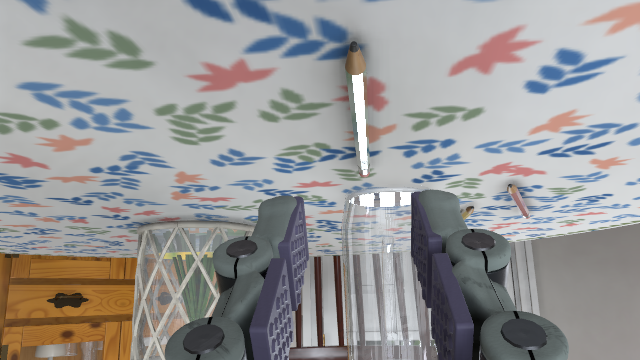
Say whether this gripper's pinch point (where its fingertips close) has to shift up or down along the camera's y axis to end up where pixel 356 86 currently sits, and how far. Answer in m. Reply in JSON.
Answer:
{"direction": "up", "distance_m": 0.057}

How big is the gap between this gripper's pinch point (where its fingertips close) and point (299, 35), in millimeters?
76

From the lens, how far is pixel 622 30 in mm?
164

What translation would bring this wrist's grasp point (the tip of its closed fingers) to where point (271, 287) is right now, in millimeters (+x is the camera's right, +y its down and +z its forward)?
(-22, 2, -28)

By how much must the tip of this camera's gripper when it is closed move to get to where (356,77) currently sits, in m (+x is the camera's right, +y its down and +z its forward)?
(0.002, -0.059, 0.041)

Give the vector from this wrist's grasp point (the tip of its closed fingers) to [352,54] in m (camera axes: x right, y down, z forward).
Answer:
(0.000, -0.063, 0.027)

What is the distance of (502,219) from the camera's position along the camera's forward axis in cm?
58.0

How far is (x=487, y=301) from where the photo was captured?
0.332 feet

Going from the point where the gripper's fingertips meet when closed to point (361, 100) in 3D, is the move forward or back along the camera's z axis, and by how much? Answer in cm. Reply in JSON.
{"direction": "forward", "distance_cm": 6.2}

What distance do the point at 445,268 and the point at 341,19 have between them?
0.085 m

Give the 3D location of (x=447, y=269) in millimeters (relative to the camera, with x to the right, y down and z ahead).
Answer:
(29, 20, 111)

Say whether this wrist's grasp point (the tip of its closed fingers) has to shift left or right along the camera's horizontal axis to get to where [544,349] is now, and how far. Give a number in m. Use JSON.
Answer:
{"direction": "right", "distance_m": 0.028}

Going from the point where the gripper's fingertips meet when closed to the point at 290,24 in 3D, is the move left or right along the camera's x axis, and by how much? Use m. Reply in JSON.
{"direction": "left", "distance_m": 0.020}

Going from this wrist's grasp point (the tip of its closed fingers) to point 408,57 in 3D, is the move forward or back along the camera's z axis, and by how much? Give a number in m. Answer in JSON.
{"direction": "forward", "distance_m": 0.042}

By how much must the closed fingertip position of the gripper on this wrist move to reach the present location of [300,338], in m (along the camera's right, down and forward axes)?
(-0.060, 0.380, 1.116)

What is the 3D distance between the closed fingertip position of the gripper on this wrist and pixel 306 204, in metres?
0.323

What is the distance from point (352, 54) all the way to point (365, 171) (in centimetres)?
15.2

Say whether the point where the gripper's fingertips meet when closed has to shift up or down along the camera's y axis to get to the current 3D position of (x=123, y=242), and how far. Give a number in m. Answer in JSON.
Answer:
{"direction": "down", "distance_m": 0.070}

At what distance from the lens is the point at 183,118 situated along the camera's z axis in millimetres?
235
